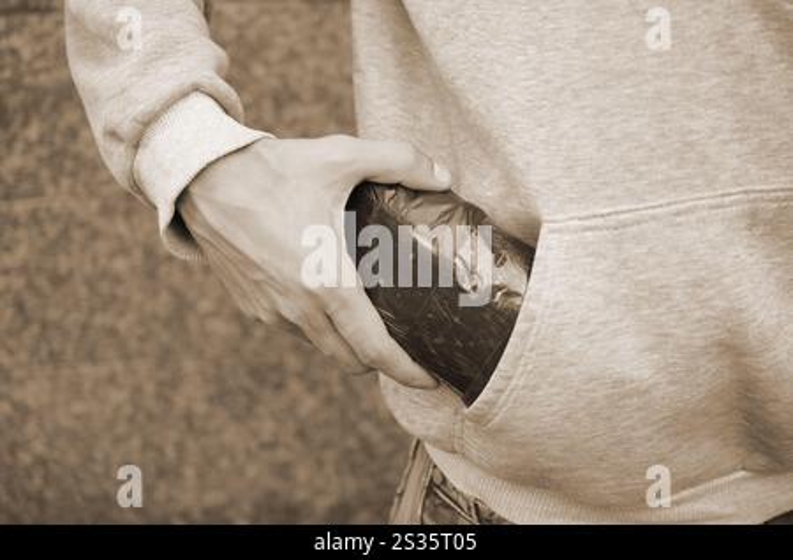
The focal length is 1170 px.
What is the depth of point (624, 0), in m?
0.630
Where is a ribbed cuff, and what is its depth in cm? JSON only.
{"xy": [185, 159], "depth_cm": 65.0}
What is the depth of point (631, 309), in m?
0.633
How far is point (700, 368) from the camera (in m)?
0.652
